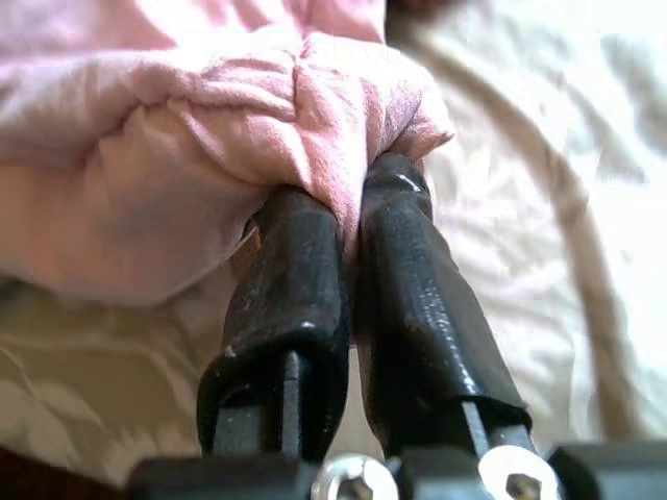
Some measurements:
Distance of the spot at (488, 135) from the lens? 24.8 cm
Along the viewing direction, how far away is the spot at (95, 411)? 20.6 cm
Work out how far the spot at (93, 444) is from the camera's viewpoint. 21.1 cm
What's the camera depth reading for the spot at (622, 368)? 19.0 cm
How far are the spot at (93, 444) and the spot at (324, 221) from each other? 21.6 cm
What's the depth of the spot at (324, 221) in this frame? 6.4 cm
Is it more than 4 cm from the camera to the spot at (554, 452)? Yes
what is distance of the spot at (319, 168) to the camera 7.0 cm
